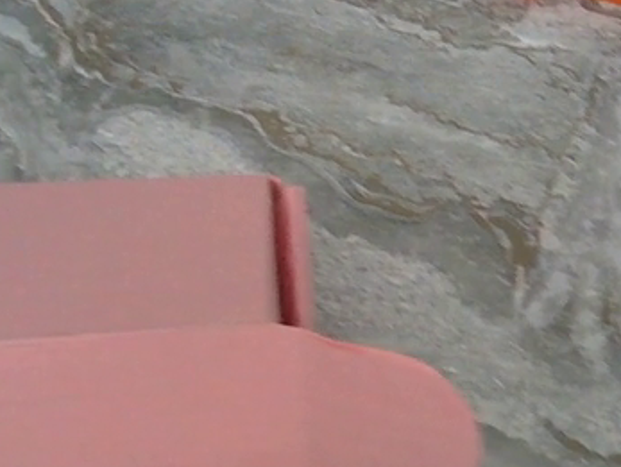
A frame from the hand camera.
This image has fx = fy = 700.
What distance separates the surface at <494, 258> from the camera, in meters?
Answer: The surface at <494, 258> sits about 0.239 m away.
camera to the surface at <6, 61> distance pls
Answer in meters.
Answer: Depth: 0.292 m.
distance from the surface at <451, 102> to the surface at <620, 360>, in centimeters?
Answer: I get 12.3 cm.
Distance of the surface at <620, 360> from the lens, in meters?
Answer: Its depth is about 0.215 m.
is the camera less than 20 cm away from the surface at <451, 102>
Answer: No.
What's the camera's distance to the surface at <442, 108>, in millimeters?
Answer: 282 mm.
